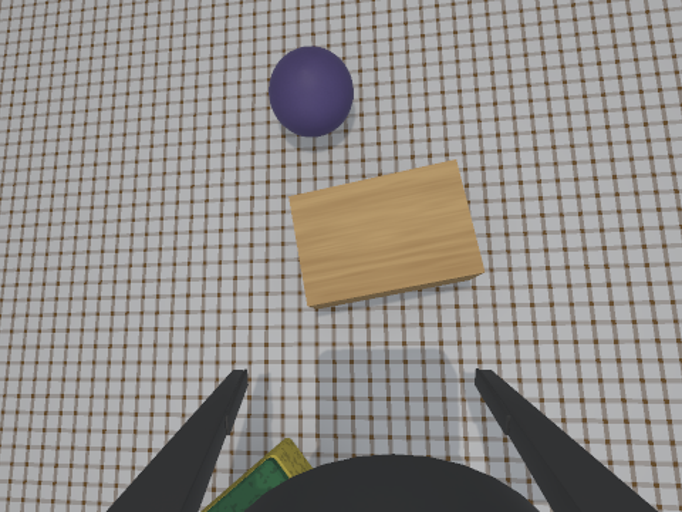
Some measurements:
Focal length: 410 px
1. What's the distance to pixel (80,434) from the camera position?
21.3 centimetres
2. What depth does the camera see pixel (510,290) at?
20.3 centimetres
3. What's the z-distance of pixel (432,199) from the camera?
18.0 centimetres
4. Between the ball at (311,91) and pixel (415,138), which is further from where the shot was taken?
Pixel (415,138)
